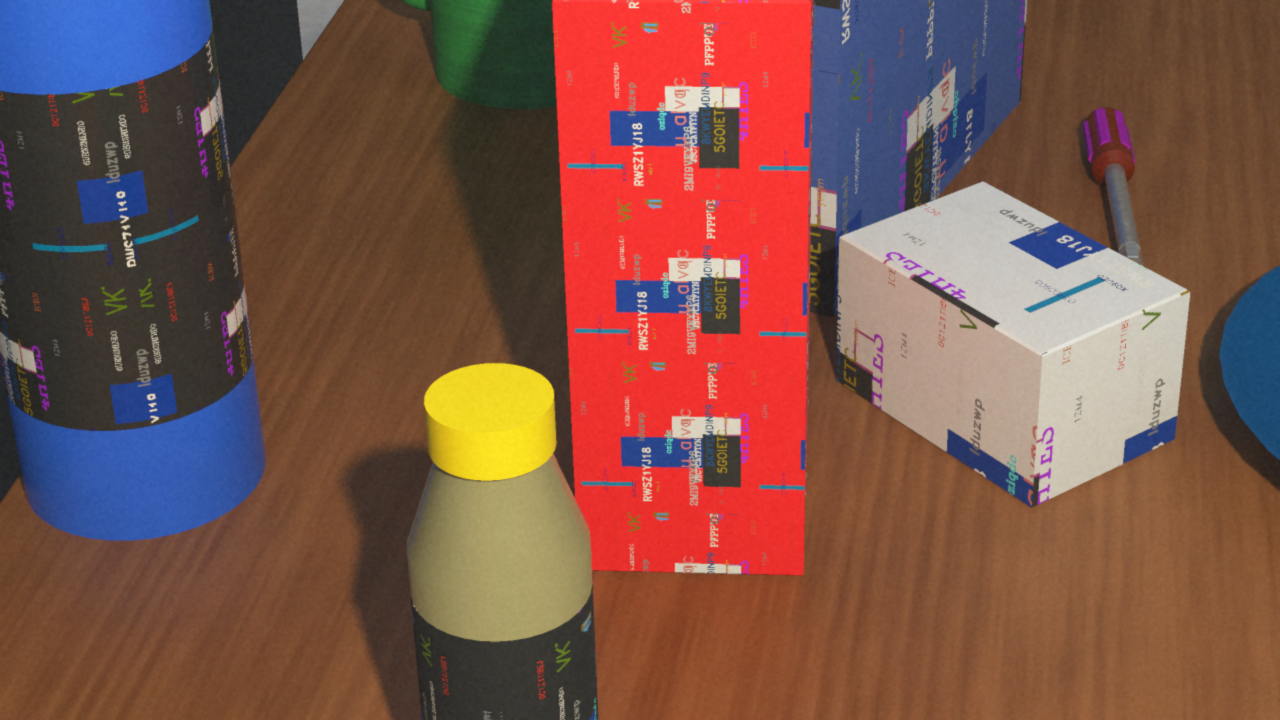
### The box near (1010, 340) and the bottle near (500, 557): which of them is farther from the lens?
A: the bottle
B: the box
B

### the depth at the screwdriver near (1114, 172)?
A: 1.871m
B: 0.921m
B

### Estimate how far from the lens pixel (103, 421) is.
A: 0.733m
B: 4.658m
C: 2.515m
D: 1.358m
A

